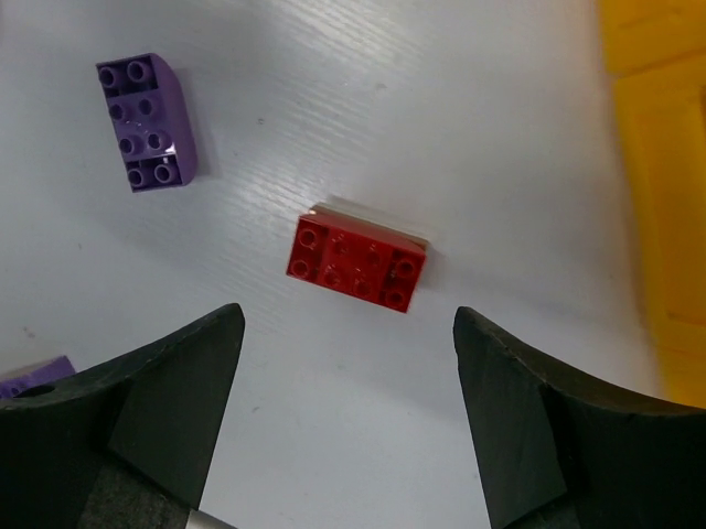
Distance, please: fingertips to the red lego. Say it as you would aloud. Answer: six centimetres
